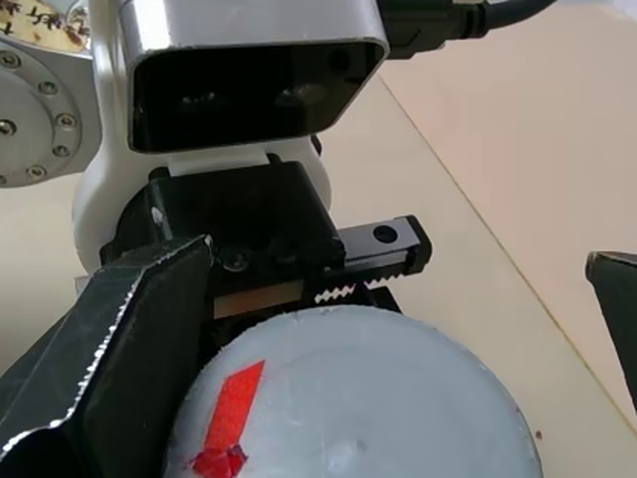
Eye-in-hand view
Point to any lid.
[352, 422]
